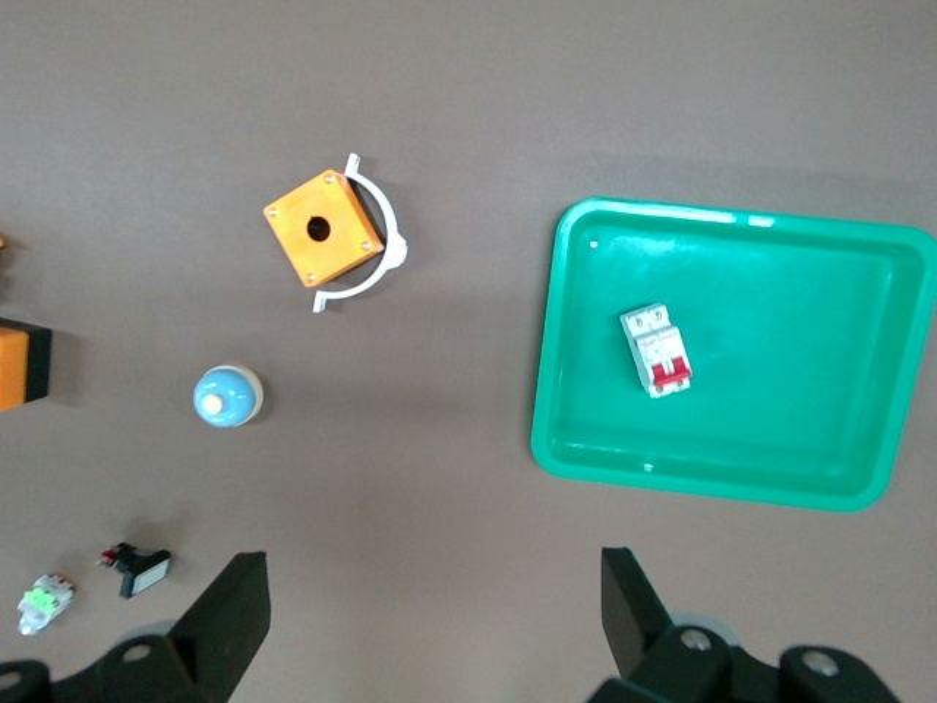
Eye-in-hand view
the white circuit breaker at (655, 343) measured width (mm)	41
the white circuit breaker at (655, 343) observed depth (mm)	480
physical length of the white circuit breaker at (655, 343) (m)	0.076
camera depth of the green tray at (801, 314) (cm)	51.7
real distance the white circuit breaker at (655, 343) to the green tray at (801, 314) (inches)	6.1
